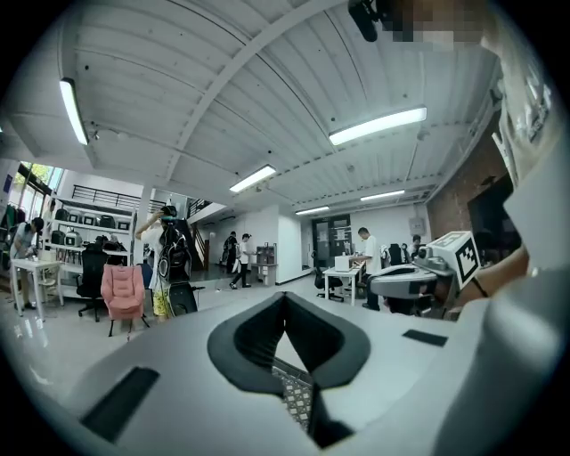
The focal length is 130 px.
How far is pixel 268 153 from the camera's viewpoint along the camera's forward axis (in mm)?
2206

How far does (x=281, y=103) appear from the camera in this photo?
1.266 m

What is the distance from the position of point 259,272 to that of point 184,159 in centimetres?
373.4

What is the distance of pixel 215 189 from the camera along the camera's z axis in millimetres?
3447

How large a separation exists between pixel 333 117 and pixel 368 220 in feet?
14.226

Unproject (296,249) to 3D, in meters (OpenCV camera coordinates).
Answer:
(0.403, 0.808, 4.922)

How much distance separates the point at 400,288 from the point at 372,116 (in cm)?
220.1

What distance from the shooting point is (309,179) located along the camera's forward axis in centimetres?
315.2

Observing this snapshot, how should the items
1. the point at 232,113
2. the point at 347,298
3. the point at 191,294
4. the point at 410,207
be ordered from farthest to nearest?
the point at 410,207 → the point at 347,298 → the point at 232,113 → the point at 191,294

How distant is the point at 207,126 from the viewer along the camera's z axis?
1461mm

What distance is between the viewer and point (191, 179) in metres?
2.816

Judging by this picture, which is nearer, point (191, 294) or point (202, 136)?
point (191, 294)

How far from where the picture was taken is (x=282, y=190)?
3.706 metres

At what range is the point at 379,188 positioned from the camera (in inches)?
129.27

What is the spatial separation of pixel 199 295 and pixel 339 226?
505.3 centimetres

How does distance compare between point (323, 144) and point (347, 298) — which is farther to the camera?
point (347, 298)

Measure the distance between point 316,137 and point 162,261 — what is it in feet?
8.098

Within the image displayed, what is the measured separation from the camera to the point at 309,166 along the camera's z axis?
2.488 metres

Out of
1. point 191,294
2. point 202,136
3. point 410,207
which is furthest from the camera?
point 410,207

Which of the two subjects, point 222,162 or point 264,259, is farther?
point 264,259

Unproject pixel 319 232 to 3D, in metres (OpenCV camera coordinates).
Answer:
(1.360, 0.158, 5.273)

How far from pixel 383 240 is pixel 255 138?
5.174 meters

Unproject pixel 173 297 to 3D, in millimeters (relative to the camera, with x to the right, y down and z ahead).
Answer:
(-989, 611, 907)
